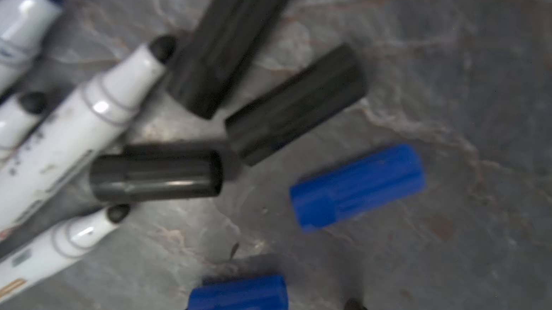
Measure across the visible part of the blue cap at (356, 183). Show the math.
Real span ~ 1.3 cm
Edge pixels: (349, 164), (366, 210)
Span in the image = sqrt((366 - 349)**2 + (210 - 164)**2) = 49 px
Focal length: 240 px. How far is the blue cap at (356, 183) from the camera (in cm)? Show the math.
Distance from the camera = focal length * real span / span in the image = 240 * 1.3 / 49 = 6.4 cm
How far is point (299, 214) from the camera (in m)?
0.066
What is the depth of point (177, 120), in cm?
7.1
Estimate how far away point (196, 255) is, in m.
0.089
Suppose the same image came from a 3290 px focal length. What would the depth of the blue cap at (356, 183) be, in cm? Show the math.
Distance from the camera = focal length * real span / span in the image = 3290 * 1.3 / 49 = 87.3 cm
